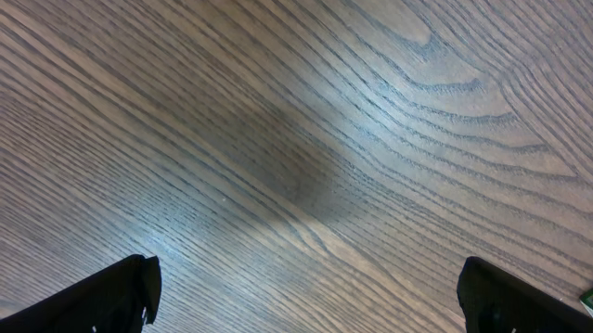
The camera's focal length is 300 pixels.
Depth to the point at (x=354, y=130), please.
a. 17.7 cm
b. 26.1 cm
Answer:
a
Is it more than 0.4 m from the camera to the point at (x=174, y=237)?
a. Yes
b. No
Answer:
b
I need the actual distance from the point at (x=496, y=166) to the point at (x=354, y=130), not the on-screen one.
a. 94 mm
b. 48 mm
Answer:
a
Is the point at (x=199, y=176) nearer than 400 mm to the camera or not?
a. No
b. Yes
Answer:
b
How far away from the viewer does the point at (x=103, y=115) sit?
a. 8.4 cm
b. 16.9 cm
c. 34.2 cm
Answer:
b
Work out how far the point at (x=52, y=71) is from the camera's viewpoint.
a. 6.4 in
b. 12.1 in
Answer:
a
